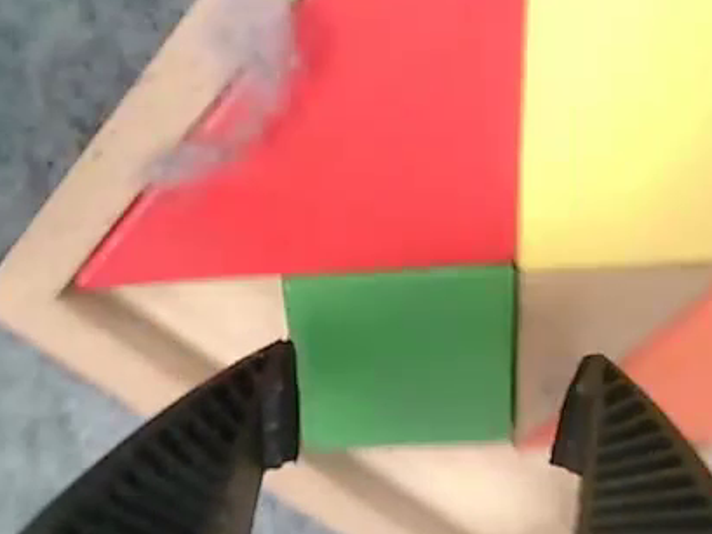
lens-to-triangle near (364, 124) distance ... 0.109 m.
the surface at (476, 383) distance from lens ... 0.131 m.
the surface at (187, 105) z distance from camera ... 0.108 m.
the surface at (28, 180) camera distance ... 0.125 m.
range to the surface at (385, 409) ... 0.134 m.
